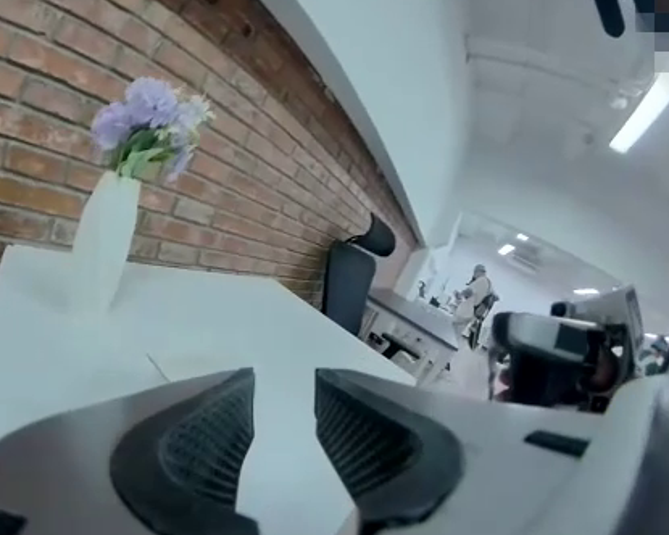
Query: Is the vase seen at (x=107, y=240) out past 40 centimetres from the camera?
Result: no
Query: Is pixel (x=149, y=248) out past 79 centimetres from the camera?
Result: no
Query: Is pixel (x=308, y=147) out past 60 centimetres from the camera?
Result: yes
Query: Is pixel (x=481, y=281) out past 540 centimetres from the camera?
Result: no
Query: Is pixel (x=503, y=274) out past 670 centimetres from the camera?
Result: no
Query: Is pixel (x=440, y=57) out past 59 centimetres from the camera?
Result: yes
